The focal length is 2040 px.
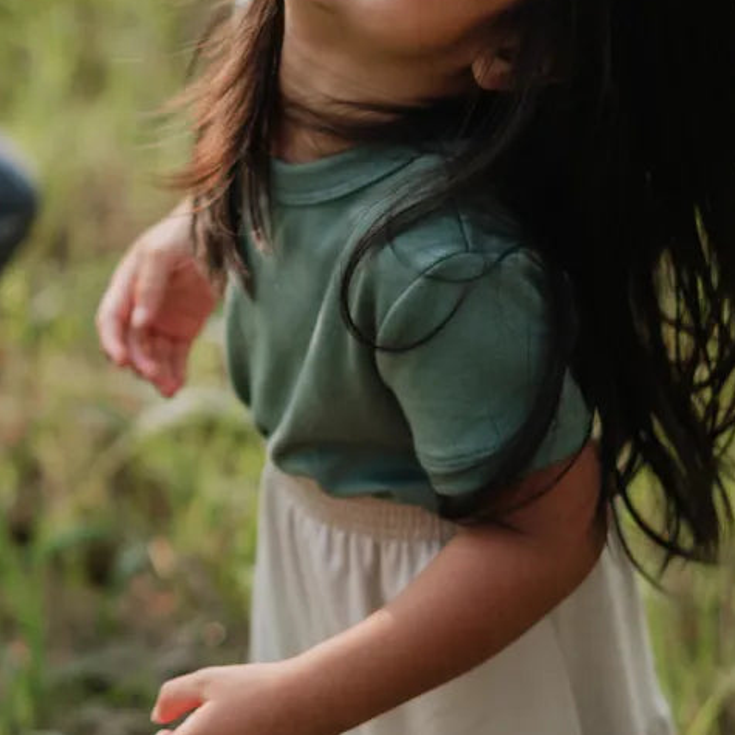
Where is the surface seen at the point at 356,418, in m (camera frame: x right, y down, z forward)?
(-0.01, 0.03, 1.38)

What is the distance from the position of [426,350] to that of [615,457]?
0.21 metres

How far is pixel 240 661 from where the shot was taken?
220cm

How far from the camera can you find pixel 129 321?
1.63m

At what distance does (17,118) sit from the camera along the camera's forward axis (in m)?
3.23

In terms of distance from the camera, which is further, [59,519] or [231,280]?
[59,519]

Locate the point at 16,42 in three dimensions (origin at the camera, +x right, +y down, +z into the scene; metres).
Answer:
(-0.60, -0.55, 3.46)

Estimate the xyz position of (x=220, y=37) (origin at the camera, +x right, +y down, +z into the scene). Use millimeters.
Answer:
(-108, -242, 1493)

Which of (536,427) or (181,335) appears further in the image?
(181,335)

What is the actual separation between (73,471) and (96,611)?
267mm

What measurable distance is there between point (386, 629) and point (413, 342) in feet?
0.63

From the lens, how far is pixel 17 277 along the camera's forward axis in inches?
113

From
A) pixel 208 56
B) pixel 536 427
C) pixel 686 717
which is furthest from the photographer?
pixel 686 717

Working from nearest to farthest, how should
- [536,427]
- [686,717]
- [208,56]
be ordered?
[536,427]
[208,56]
[686,717]

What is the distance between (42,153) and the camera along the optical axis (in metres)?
3.08

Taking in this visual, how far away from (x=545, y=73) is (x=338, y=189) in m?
0.17

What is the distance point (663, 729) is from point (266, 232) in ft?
1.85

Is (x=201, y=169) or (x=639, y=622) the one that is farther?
(x=639, y=622)

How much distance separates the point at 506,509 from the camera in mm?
1310

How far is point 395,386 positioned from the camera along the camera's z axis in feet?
4.27

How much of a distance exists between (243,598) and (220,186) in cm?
93

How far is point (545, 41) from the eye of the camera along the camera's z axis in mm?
1237

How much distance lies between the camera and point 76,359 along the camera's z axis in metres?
2.73
